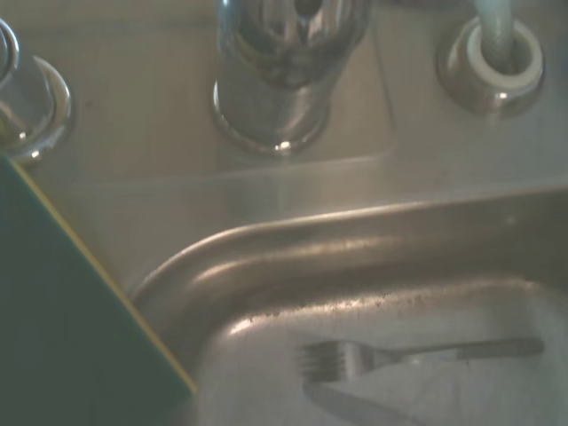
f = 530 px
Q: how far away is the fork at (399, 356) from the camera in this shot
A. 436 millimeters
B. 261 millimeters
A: A. 436 millimeters
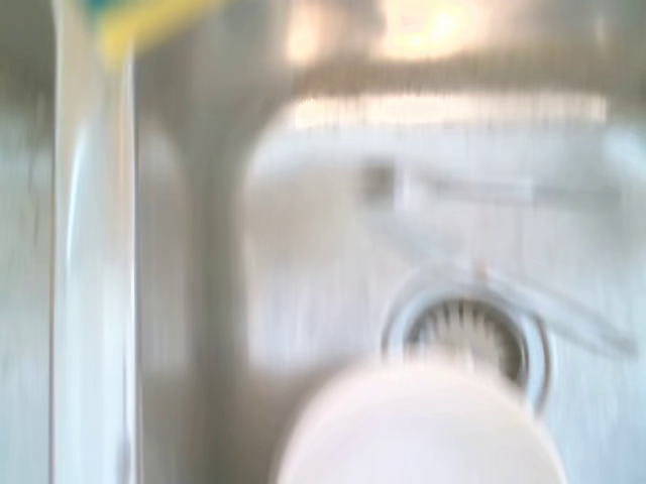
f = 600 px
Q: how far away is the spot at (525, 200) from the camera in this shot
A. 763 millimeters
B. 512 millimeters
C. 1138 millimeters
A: B. 512 millimeters
